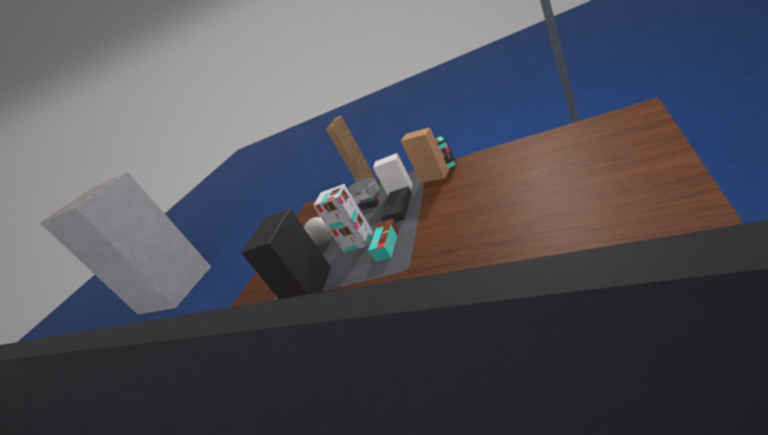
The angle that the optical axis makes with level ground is 27 degrees.
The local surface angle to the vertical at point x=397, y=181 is 0 degrees.
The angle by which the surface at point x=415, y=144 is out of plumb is 0 degrees.
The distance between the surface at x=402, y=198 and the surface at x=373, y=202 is 0.10 metres.
